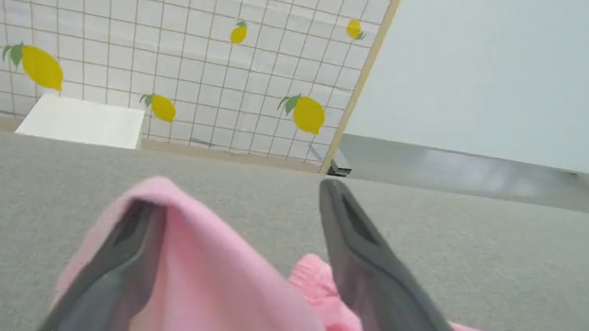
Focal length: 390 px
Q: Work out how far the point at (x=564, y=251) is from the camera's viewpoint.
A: It's 17.8 in away.
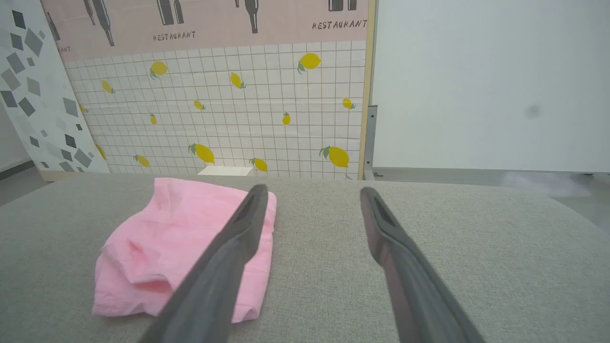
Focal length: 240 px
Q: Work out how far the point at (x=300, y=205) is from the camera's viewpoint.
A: It's 14.4 in away.
